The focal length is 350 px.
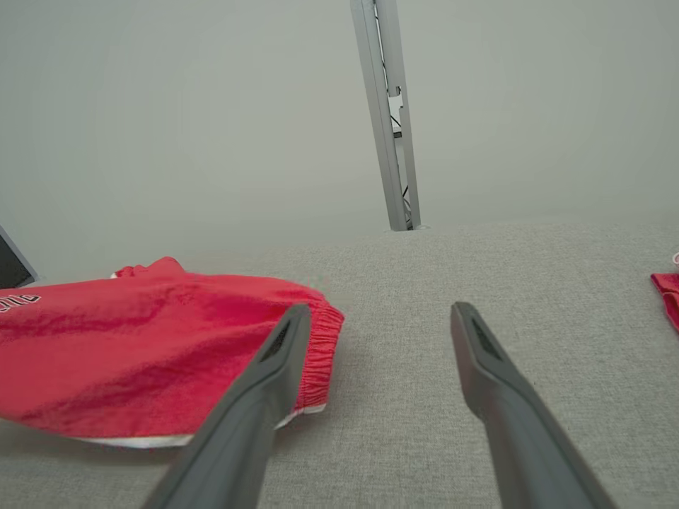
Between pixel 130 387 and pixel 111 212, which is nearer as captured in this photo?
pixel 130 387

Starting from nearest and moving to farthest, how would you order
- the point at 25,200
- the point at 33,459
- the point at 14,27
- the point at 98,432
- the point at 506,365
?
the point at 506,365 < the point at 98,432 < the point at 33,459 < the point at 14,27 < the point at 25,200

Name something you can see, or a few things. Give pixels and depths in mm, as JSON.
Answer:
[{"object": "red shorts", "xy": [120, 353], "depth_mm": 212}, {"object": "grey cushion", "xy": [411, 423], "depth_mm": 184}]

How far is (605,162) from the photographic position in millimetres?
583

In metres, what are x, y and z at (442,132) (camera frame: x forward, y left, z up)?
(0.631, -0.186, 0.220)

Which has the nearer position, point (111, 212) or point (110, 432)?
point (110, 432)

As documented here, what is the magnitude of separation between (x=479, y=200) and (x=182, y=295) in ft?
1.931

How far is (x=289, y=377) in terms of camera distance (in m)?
0.083

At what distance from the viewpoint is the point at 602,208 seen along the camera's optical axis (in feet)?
2.025

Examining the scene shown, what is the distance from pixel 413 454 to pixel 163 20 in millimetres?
763

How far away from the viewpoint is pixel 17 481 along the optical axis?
0.217 metres

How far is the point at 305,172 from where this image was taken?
712 mm

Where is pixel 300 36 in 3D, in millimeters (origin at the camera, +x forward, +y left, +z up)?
(608, 61, 358)

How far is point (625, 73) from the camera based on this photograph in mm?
519

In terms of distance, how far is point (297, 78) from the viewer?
63.8 centimetres

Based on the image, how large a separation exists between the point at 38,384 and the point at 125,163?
0.698 meters

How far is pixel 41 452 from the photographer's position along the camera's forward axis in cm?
23.1

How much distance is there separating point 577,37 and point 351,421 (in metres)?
0.647
